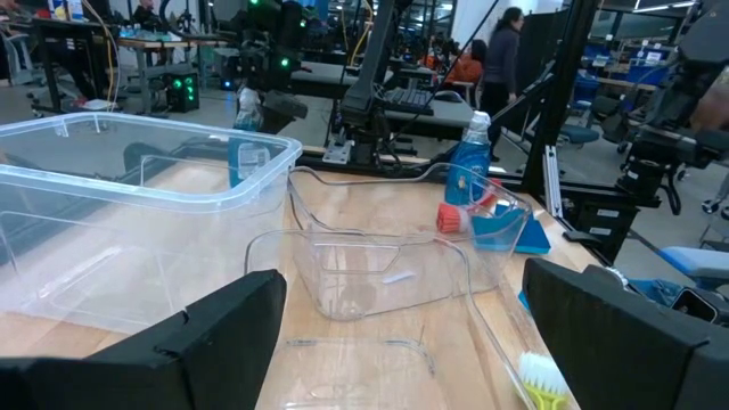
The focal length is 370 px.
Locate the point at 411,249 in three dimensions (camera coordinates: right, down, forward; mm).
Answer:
(59, 54, 495)

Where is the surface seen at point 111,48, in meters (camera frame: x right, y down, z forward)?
(-2.488, -1.562, 3.537)

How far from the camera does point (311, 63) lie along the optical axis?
129.1cm

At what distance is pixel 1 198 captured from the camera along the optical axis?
0.871 feet

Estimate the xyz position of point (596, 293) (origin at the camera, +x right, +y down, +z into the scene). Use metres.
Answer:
(0.049, 0.018, 0.079)

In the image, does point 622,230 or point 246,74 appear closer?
point 246,74

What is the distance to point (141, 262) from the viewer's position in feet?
0.93

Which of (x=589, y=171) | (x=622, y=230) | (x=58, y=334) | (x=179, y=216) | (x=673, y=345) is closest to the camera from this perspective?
(x=673, y=345)

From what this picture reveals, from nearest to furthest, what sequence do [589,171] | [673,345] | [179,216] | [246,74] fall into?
[673,345], [179,216], [246,74], [589,171]

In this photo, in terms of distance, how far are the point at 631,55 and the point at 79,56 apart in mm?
5689

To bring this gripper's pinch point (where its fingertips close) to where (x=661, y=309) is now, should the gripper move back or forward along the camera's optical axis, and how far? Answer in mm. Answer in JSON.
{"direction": "back", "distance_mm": 38}

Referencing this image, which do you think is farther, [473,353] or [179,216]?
[473,353]

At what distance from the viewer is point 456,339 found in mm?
354

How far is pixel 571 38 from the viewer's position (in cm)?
65.6

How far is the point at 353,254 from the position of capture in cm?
46.3

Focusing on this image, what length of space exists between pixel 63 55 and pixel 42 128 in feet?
14.29

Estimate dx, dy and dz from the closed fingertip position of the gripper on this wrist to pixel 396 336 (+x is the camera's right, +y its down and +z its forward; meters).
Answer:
(0.018, 0.102, 0.241)

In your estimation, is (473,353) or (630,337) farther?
(473,353)

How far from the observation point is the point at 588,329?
0.261 ft

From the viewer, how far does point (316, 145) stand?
3.097 feet

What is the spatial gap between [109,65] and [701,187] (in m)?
6.01

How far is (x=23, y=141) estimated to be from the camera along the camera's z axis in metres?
0.34

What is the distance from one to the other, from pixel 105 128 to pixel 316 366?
1.170 feet

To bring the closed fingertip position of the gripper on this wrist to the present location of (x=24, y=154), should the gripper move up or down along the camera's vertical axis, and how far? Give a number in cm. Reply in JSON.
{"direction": "up", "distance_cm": 7.1}

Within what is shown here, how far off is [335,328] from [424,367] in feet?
0.29

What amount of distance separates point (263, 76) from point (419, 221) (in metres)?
0.32

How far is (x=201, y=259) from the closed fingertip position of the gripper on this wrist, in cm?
21.5
